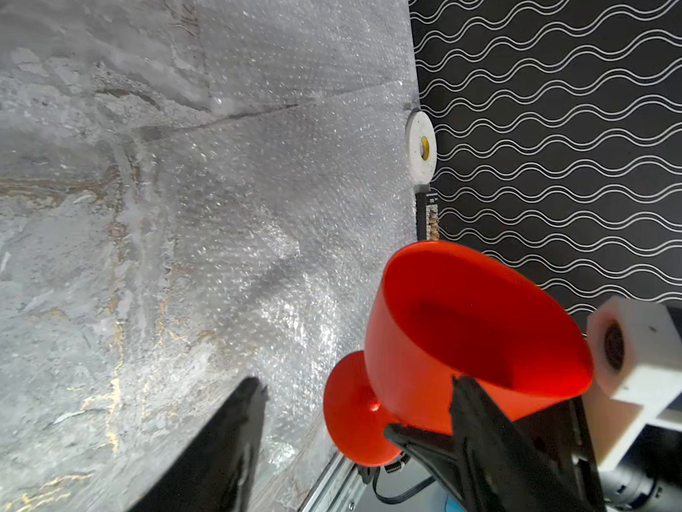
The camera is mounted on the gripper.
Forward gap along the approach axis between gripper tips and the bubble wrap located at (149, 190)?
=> 15.6 cm
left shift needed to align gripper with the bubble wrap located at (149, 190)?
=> yes
